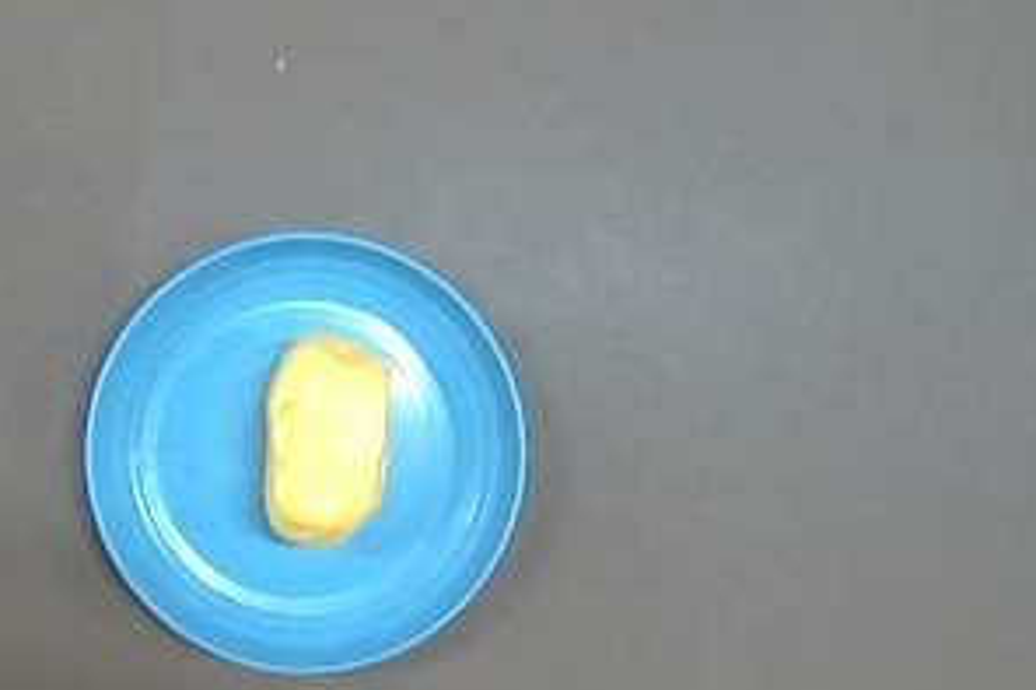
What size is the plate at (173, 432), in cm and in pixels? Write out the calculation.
Physical size ≈ 19.7 cm
Edges: (85, 451), (523, 451)
Size in the image = 523 - 85 = 438 px
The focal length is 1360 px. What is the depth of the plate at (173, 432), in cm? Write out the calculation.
Distance from the camera = focal length * physical size / size in the image = 1360 * 19.7 / 438 = 61.2 cm
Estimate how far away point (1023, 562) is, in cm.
63.2
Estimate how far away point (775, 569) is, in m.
0.631
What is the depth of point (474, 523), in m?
0.615
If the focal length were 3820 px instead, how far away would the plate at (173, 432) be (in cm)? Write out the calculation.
Distance from the camera = focal length * physical size / size in the image = 3820 * 19.7 / 438 = 171.8 cm
